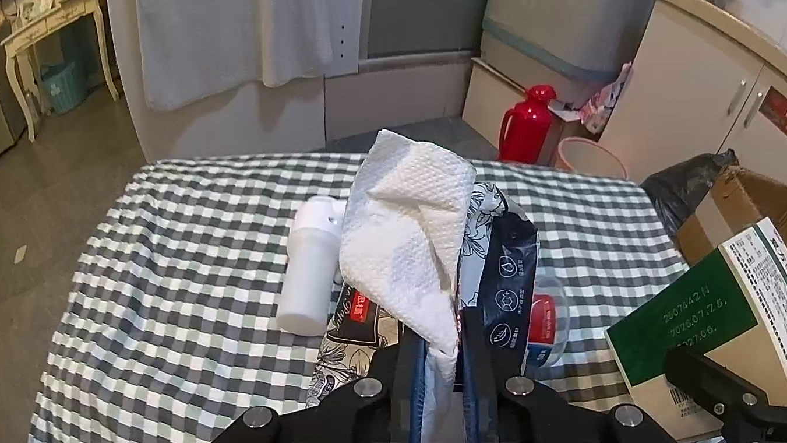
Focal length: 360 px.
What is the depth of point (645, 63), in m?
0.821
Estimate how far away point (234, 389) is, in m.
0.178
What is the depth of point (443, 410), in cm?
10.4
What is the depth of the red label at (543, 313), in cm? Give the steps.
True size ≈ 2.8 cm
Edges: (540, 344), (545, 294)
Size in pixels = √((545 - 540)² + (344 - 294)²) = 50 px
Distance from the camera = focal length × true size / size in pixels = 360 × 2.8 / 50 = 20.2 cm
